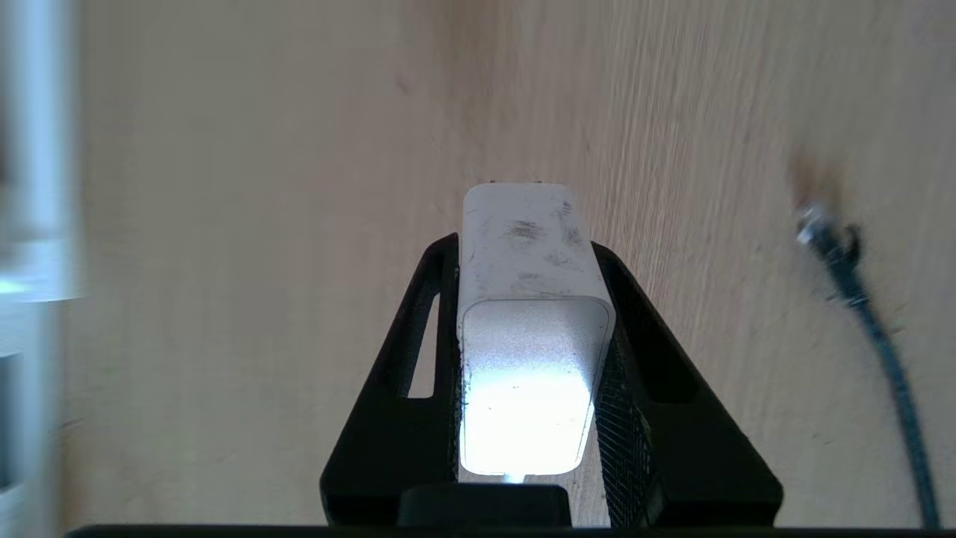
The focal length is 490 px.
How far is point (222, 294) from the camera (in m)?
0.196
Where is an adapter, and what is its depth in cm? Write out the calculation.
Position in the image: (532, 299)
Opposite edges: (458, 328), (613, 328)
Apparent size = 613 − 458 = 155 px
Real size ≈ 2.9 cm
Distance from the camera = focal length × real size ÷ apparent size = 490 × 2.9 ÷ 155 = 9.2 cm
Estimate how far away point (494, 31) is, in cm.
17.7
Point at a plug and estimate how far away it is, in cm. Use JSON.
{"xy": [819, 227], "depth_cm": 18.9}
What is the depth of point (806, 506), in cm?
21.1
